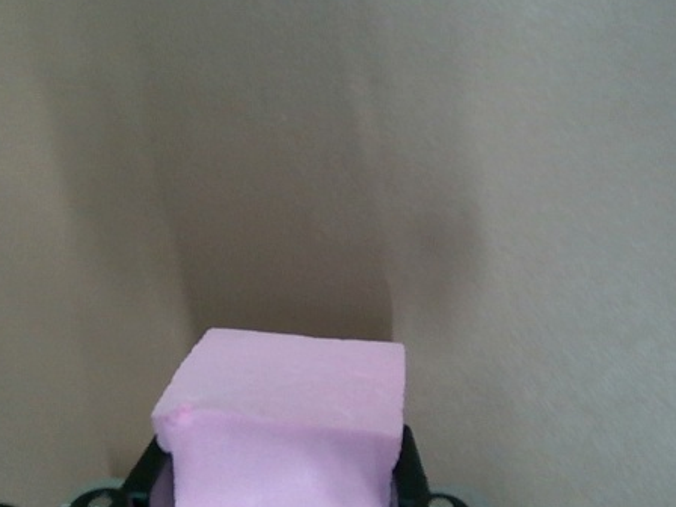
Input: How far is the spot at pixel [242, 313] to the pink block at [284, 474]? Answer in cm. Use a full sentence.
Output: Measured point to point, the spot at pixel [242, 313] and the pink block at [284, 474] are 9.0 cm apart.
Input: Checking: how far is the pink block at [284, 474] from my camera right now? Answer in cm. Use a full sentence.
Output: Looking through the camera, the pink block at [284, 474] is about 12.9 cm away.
Input: depth of the spot at pixel [543, 480]
Answer in cm. Use a full sentence.
Output: From where the picture was taken, the spot at pixel [543, 480] is about 19.9 cm away.
Input: What distance separates the spot at pixel [420, 224] from the camera? Answer in cm. Use a full sentence.
Output: As far as I can tell, the spot at pixel [420, 224] is 19.4 cm from the camera.
Input: what depth is the spot at pixel [566, 106] at
Answer in cm. Use a full sentence.
Output: The camera is separated from the spot at pixel [566, 106] by 18.1 cm.
